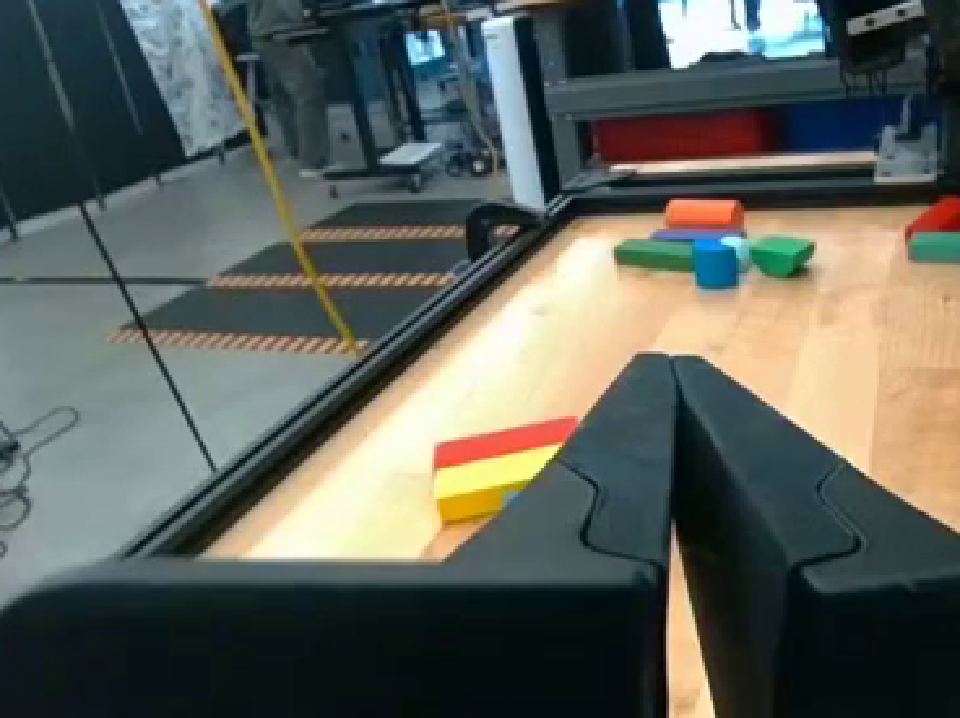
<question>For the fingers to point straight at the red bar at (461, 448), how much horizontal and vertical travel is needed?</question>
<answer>7.8 cm left, 18.5 cm down.</answer>
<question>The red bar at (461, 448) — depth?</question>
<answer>43.5 cm.</answer>
